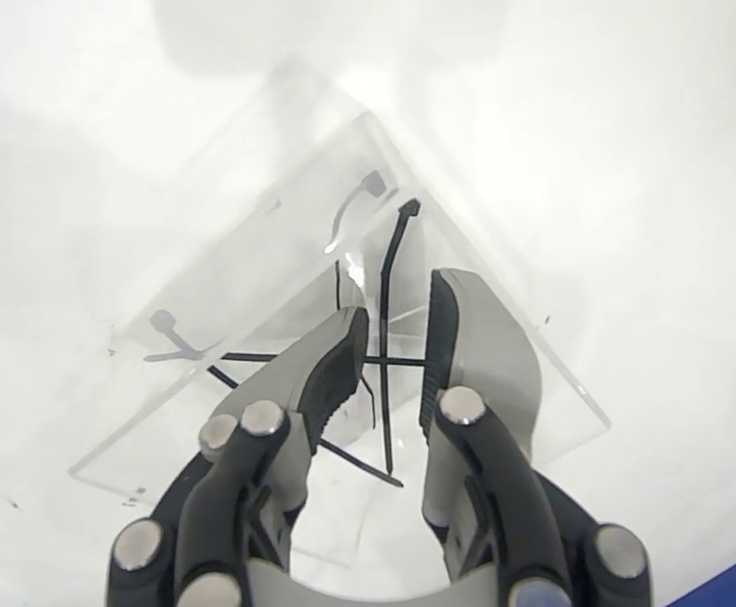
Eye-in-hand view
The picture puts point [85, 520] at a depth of 16.8 cm.
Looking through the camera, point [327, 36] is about 8.6 cm away.
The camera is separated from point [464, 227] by 11.8 cm.
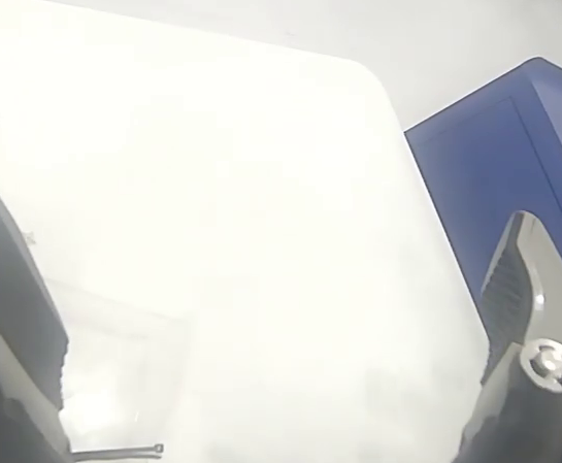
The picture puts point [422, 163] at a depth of 71.8 cm.
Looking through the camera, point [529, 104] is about 61.8 cm away.
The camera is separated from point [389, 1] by 254.6 cm.
